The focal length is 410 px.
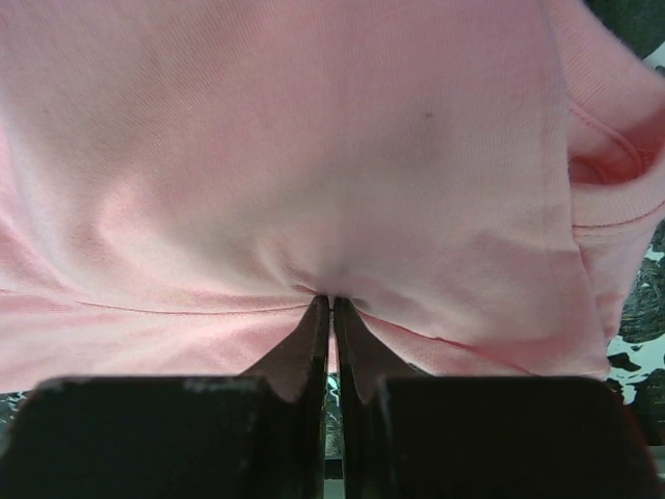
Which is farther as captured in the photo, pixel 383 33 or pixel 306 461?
pixel 383 33

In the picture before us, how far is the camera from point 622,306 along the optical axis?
0.456ft

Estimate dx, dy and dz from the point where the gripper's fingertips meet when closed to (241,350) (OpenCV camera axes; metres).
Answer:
(-0.036, 0.019, 0.011)

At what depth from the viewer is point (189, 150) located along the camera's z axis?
10.5 centimetres

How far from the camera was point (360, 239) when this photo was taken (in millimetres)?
119

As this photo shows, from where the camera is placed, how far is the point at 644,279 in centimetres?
12.9

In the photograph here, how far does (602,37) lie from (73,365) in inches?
8.62

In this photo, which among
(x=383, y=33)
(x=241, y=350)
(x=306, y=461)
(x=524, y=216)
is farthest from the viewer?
(x=241, y=350)

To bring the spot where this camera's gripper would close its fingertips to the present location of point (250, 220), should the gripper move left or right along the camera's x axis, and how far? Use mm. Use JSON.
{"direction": "left", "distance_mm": 23}

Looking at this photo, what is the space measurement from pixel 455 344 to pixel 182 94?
4.55 inches

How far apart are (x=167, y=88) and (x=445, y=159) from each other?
0.069 meters

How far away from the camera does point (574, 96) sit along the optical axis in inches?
3.51

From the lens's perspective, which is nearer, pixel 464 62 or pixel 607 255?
pixel 464 62

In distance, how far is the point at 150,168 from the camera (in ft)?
0.357

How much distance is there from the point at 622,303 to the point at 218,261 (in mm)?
128

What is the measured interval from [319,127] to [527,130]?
0.049 m

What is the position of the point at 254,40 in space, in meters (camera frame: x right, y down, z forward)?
(-0.018, -0.047, 0.088)

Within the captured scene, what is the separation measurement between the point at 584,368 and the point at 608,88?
96mm

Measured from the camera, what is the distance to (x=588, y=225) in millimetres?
107

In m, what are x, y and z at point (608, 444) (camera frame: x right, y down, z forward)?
(0.021, 0.014, 0.030)

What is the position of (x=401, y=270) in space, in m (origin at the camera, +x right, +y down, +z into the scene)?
(0.020, 0.005, 0.123)

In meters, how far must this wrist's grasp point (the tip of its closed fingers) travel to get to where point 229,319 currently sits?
0.038

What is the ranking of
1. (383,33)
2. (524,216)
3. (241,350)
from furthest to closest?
(241,350), (524,216), (383,33)

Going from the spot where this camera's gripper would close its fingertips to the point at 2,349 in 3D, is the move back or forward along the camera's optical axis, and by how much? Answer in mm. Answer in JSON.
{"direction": "forward", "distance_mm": 23}

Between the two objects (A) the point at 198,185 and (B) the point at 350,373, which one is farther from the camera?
(A) the point at 198,185

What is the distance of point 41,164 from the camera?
111 millimetres

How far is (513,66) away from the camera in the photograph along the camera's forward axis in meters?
0.086
